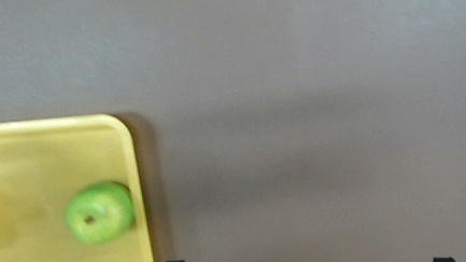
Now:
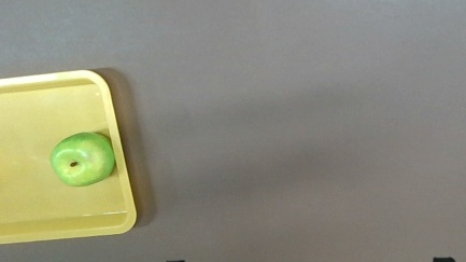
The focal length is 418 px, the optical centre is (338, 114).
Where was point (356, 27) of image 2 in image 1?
[408, 72]
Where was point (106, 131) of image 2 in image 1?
[125, 180]
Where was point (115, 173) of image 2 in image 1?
[133, 227]
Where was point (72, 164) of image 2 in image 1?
[87, 220]
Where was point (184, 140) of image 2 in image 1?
[211, 193]
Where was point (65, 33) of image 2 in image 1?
[85, 73]
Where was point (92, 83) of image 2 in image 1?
[112, 129]
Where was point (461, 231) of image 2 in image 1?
out of view
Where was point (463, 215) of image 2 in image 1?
out of view
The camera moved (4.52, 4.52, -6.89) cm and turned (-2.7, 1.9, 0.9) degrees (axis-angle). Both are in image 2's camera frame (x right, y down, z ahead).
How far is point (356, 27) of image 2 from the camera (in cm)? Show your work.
Same point in image 1: (408, 72)
Lens distortion: small
Without the rotation = (408, 72) rotated by (2.7, -1.9, -0.9) degrees = (393, 51)
Parallax in x = 393 - 356 = 37 px
Pixels from centre = 393 - 338 = 55 px
Depth = (focal length × move right - pixels from centre × move ahead) / parallax = (418 × 4.52 - 55 × (-6.89)) / 37 = (1889.36 - (-378.95)) / 37 = 2268.31 / 37 = 61.3 cm
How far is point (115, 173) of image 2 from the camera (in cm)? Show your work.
Same point in image 1: (133, 227)
Lens distortion: small
Without the rotation = (133, 227) rotated by (2.7, -1.9, -0.9) degrees = (120, 211)
Parallax in y = 211 - 173 = 38 px
Pixels from centre = 211 - 114 = 97 px
Depth = (focal length × move down - pixels from centre × move ahead) / parallax = (418 × 4.52 - 97 × (-6.89)) / 38 = (1889.36 - (-668.33)) / 38 = 2557.69 / 38 = 67.3 cm
